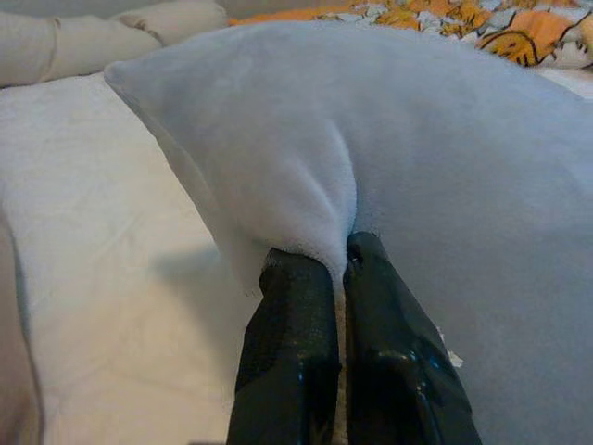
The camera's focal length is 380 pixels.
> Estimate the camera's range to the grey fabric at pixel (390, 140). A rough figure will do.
Roughly 12 cm.
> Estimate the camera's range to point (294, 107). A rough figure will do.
Roughly 12 cm.
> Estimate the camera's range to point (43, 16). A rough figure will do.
Roughly 92 cm.
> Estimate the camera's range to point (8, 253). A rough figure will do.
Roughly 35 cm.
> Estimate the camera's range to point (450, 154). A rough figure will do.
Roughly 12 cm.
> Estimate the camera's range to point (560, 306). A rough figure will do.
Roughly 9 cm.
